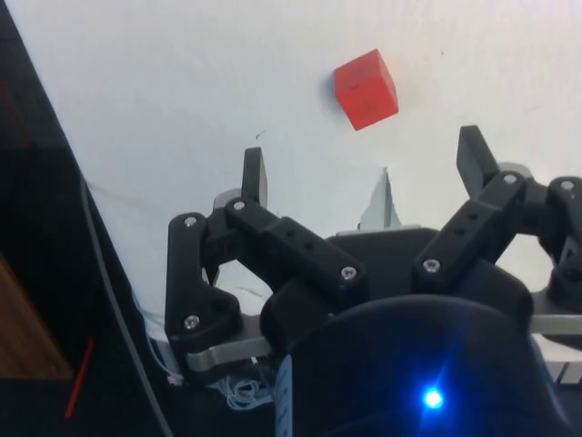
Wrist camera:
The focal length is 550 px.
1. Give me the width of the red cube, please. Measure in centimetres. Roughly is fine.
Somewhere near 6cm.
